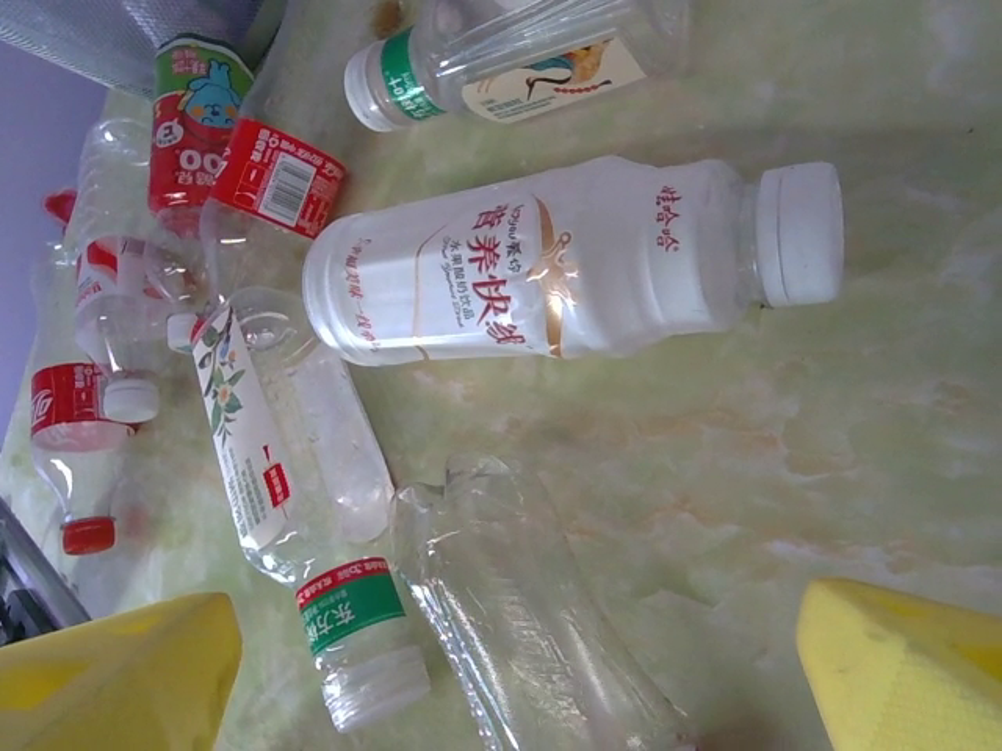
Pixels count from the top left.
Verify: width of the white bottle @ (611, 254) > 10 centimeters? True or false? False.
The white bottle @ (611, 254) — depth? 18.0 centimeters.
